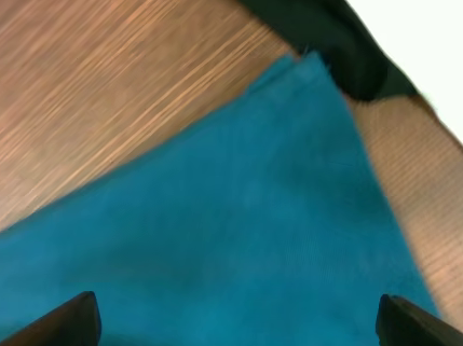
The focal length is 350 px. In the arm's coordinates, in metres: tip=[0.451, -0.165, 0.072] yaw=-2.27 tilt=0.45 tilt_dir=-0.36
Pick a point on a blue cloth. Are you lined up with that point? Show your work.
Blue cloth: at (231, 243)
Spot straight below the gripper: (271, 253)
Error right in the picture ≈ -0.019 m
Error up in the picture ≈ 0.005 m
Picture right, in the arm's axes = (cos(yaw), sin(yaw)) = (cos(-2.27), sin(-2.27)) = (-0.644, -0.765)
Picture up, in the arm's axes = (-sin(yaw), cos(yaw)) = (0.765, -0.644)
Move = error right * picture right + error up * picture up = -0.019 * (-0.644, -0.765) + 0.005 * (0.765, -0.644) = (0.016, 0.011) m
New position = tip + move = (0.451, -0.165) + (0.016, 0.011) = (0.467, -0.154) m
Length of the move = sqrt(0.016^2 + 0.011^2) = 0.019 m
Lined up (within 0.02 m)? 0.019 < 0.02, so yes
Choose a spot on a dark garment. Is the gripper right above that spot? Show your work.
Dark garment: at (310, 15)
Spot straight below the gripper: (271, 253)
Error right in the picture ≈ 0.017 m
Error up in the picture ≈ 0.111 m
Picture right, in the arm's axes = (cos(yaw), sin(yaw)) = (cos(-2.27), sin(-2.27)) = (-0.644, -0.765)
Picture up, in the arm's axes = (-sin(yaw), cos(yaw)) = (0.765, -0.644)
Move = error right * picture right + error up * picture up = 0.017 * (-0.644, -0.765) + 0.111 * (0.765, -0.644) = (0.074, -0.084) m
New position = tip + move = (0.451, -0.165) + (0.074, -0.084) = (0.525, -0.249) m
Length of the move = sqrt(0.074^2 + (-0.084)^2) = 0.112 m
Lined up (within 0.02 m)? 0.112 >= 0.02, so no
